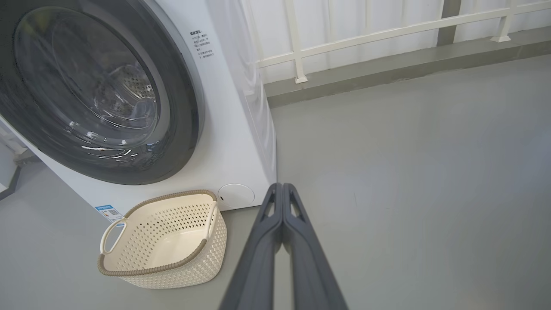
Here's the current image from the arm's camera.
The vector from the white railing at (365, 35) to the point at (392, 192) has a length of 37.4 inches.
Looking at the basket at (168, 241) and the point at (116, 238), the camera sits closer to the point at (116, 238).
Of the white railing at (365, 35) and the point at (326, 181), the lower depth value goes to the point at (326, 181).
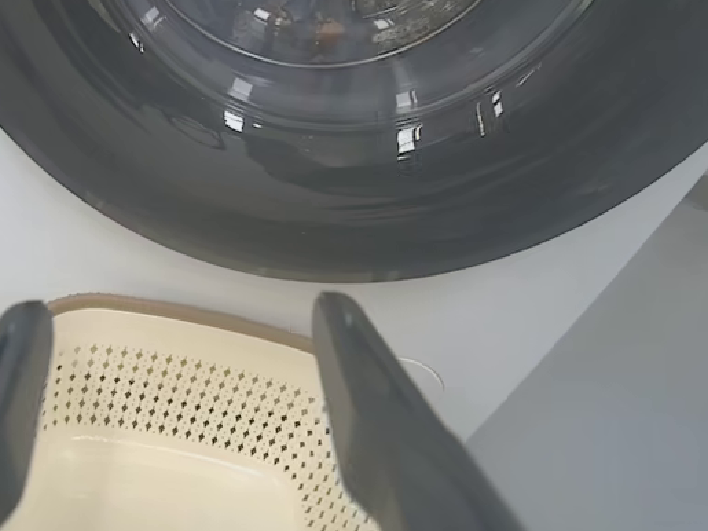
The vector from the point at (426, 129) to the point at (388, 264) has a length of 3.4 inches.
Looking at the point at (19, 246) and the point at (102, 205), the camera sits closer to the point at (102, 205).
Of the point at (630, 11) and the point at (388, 264), the lower depth value goes to the point at (630, 11).
